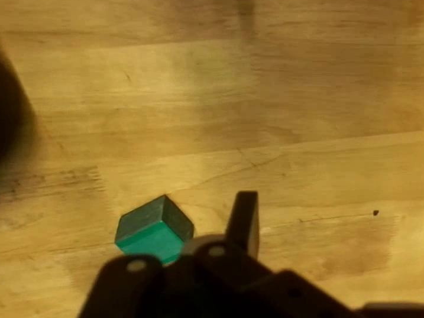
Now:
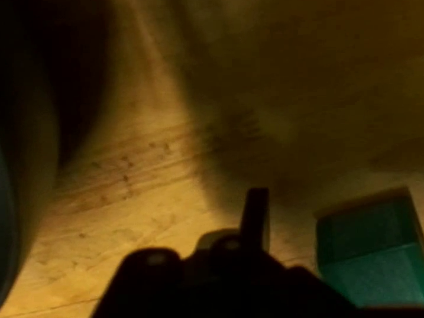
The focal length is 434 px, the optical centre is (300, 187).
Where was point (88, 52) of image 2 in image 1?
[4, 128]
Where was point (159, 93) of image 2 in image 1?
[43, 152]
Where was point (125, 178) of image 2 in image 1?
[13, 191]
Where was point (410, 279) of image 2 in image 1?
[171, 257]
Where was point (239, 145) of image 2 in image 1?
[87, 182]
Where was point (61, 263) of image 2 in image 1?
out of view
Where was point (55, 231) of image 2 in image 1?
out of view
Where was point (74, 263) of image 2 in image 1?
out of view
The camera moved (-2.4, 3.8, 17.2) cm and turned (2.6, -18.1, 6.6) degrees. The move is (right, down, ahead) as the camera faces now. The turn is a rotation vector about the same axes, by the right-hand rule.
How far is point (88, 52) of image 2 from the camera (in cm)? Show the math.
Same point in image 1: (4, 128)
Lens distortion: small
Without the rotation = (4, 128) rotated by (-2.6, 18.1, -6.6) degrees = (171, 177)
Shift in y = 177 - 52 = 125 px
Pixels from centre = 177 - 187 = -10 px
Depth = (focal length × move down - pixels from centre × move ahead) / shift = (434 × 3.8 - (-10) × 17.2) / 125 = (1649.2 - (-172)) / 125 = 1821.2 / 125 = 14.6 cm
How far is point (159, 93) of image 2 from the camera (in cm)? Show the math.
Same point in image 1: (43, 152)
Lens distortion: small
Without the rotation = (43, 152) rotated by (-2.6, 18.1, -6.6) degrees = (203, 194)
Shift in y = 194 - 93 = 101 px
Pixels from centre = 194 - 187 = 7 px
Depth = (focal length × move down - pixels from centre × move ahead) / shift = (434 × 3.8 - 7 × 17.2) / 101 = (1649.2 - 120.4) / 101 = 1528.8 / 101 = 15.1 cm
